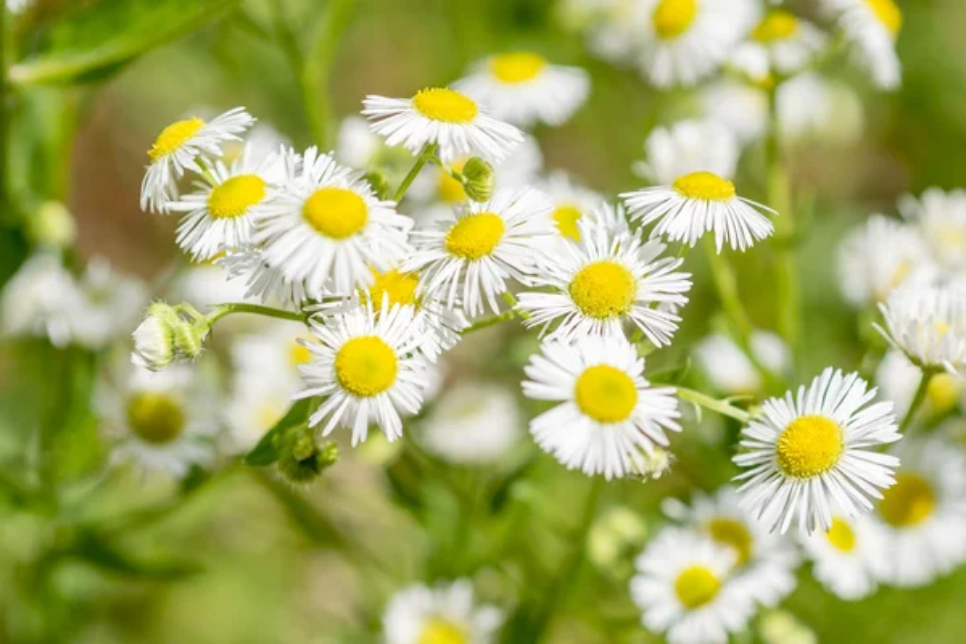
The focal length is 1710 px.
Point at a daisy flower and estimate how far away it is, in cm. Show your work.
Position in the image: (817, 453)
Edges: (747, 511), (891, 403)
Apparent size = √((891 - 747)² + (511 - 403)²) = 180 px
True size ≈ 2.0 cm
Depth = focal length × true size / apparent size = 1710 × 2.0 / 180 = 19.0 cm
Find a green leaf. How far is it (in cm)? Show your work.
Position in the image: (269, 438)
Edges: (251, 464), (309, 398)
Apparent size = √((309 - 251)² + (464 - 398)²) = 88 px
True size ≈ 1.0 cm
Depth = focal length × true size / apparent size = 1710 × 1.0 / 88 = 19.4 cm
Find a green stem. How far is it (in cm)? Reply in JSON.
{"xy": [714, 404], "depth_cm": 18.8}
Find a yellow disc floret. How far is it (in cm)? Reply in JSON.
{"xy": [809, 446], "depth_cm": 18.5}
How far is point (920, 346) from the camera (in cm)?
20.0
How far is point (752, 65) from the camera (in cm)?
25.2
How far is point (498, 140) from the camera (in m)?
0.192
